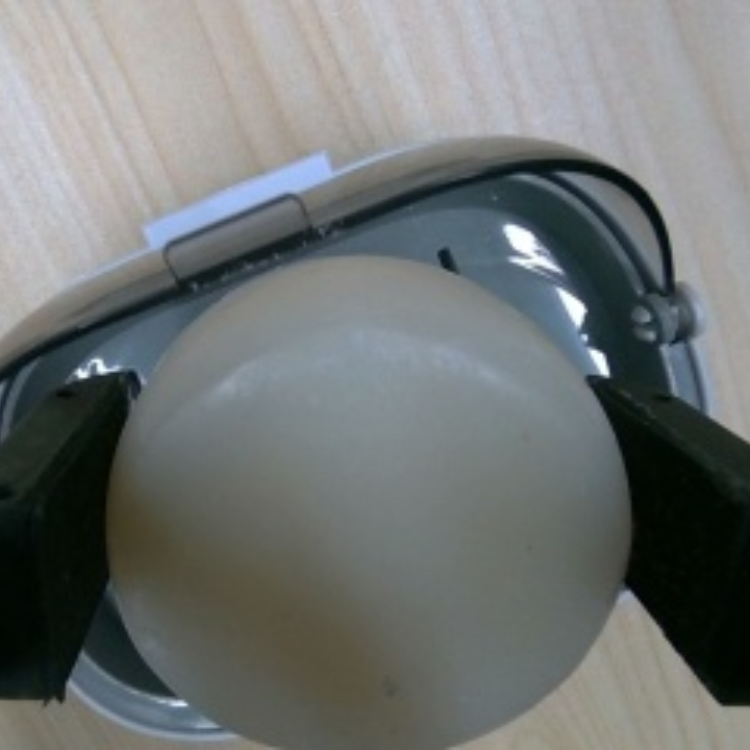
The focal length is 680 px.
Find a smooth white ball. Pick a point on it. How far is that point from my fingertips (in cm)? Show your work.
Where the fingertips would meet: pixel (346, 414), depth ≈ 11.2 cm
Smooth white ball: pixel (370, 495), depth ≈ 7.5 cm
Forward = object depth − fingertip depth = 7.5 − 11.2 = -3.7 cm
Right of the fingertips ≈ 0.0 cm
Down from the fingertips ≈ 0.7 cm
Distance = √(forward² + right² + down²) = √((-3.7)² + 0.0² + 0.7²) = 3.8 cm
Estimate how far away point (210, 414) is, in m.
0.075
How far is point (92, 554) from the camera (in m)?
0.081
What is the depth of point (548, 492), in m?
0.076
